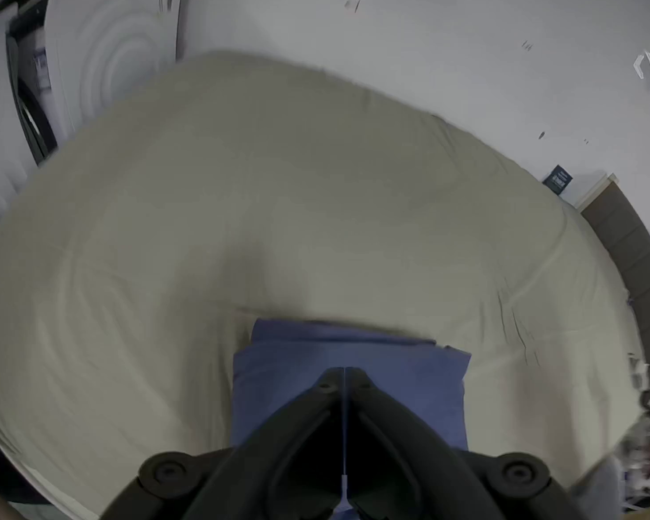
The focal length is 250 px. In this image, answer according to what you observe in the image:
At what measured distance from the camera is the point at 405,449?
52mm

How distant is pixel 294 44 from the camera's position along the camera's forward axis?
60.9 cm

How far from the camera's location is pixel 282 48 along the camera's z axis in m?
0.622

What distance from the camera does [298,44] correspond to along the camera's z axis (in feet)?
1.996

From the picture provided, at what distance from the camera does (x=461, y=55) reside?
21.43 inches

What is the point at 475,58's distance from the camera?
0.537 metres

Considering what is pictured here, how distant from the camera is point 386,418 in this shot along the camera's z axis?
6.6cm

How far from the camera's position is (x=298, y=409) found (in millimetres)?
73

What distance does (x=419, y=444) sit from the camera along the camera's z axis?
5.3 cm
